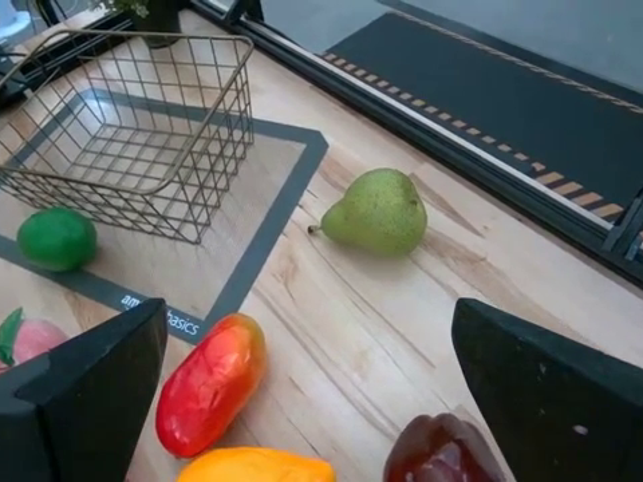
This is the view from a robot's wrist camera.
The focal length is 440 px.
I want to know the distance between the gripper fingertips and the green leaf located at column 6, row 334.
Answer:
Approx. 33.1 cm
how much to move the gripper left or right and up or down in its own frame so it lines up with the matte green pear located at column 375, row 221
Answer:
Right: 7.8 cm, then down: 5.8 cm
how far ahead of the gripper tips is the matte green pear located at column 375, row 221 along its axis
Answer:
Approx. 26.3 cm
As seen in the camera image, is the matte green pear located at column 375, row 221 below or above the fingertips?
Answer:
Above
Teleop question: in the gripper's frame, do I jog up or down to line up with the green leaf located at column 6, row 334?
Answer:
Down
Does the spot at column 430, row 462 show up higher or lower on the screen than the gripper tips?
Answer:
Lower
